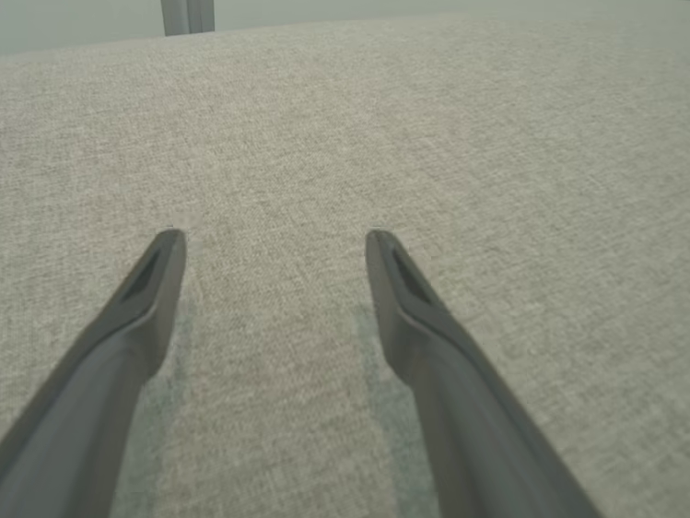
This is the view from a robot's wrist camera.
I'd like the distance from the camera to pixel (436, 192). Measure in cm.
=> The depth is 16.1cm.
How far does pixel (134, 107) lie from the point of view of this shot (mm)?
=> 176mm.
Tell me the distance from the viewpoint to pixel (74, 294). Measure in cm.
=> Looks like 10.8cm.
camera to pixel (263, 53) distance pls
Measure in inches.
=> Close to 9.3in.
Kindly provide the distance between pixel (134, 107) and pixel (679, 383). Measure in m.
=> It's about 0.202m.
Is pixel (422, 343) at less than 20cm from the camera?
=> Yep
